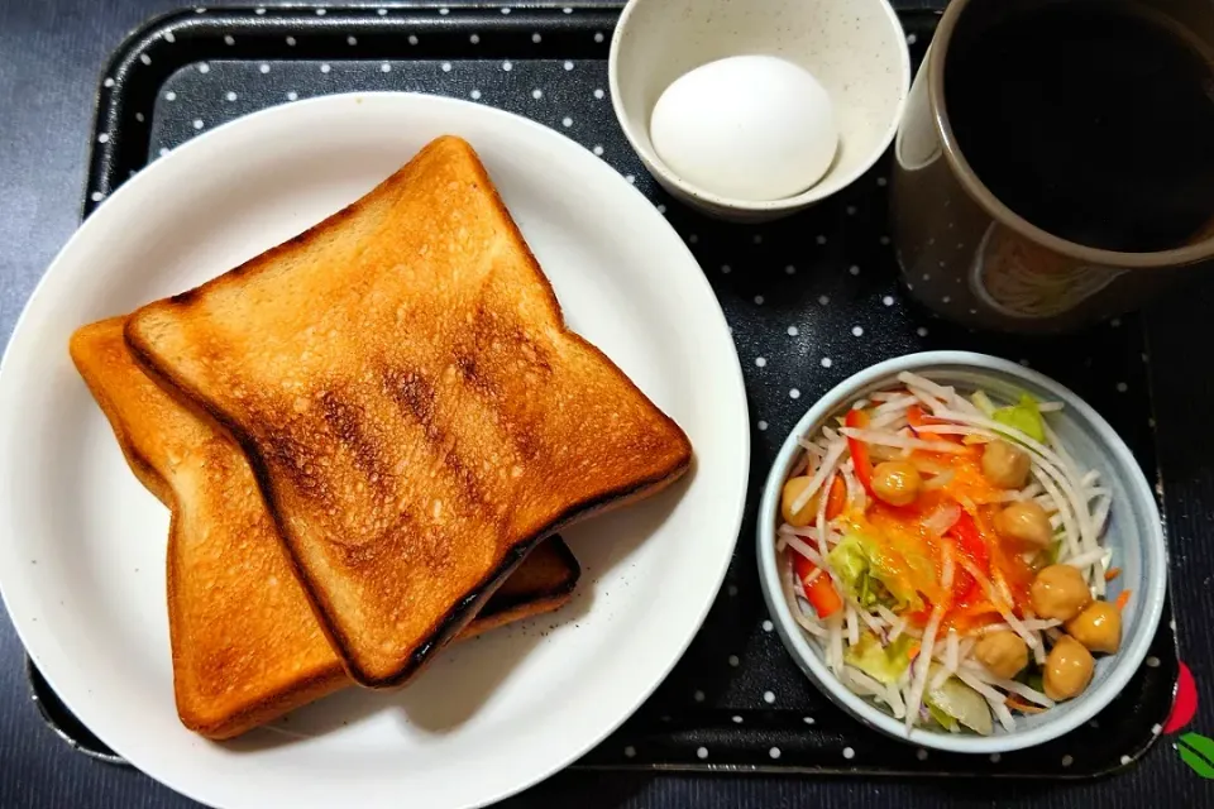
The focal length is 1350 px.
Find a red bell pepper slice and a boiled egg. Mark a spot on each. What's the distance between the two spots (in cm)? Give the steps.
Red bell pepper slice: pixel (970, 553), depth ~ 40.9 cm
Boiled egg: pixel (745, 129), depth ~ 41.6 cm
Gap across the image ~ 14.6 cm
Depth gap = 41.6 - 40.9 = 0.7 cm
Straight-line distance = sqrt(gap across the image**2 + depth gap**2) = sqrt(14.6**2 + 0.7**2) = 14.6 cm
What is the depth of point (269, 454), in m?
0.41
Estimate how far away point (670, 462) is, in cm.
40.8
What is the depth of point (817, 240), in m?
0.46
